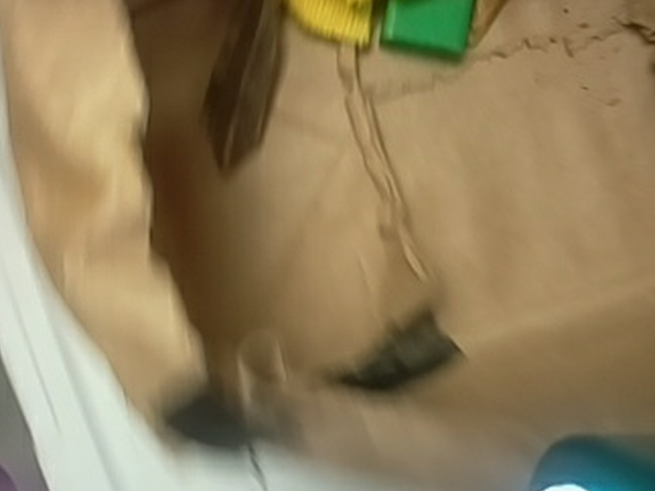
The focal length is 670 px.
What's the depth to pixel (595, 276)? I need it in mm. 237mm.
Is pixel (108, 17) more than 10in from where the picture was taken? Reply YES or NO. NO.
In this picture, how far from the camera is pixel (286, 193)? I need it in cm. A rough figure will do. 24cm.
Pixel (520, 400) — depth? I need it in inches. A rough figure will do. 9in.
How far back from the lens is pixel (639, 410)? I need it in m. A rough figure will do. 0.23m.
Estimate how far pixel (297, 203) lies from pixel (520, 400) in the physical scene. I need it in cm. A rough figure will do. 10cm.
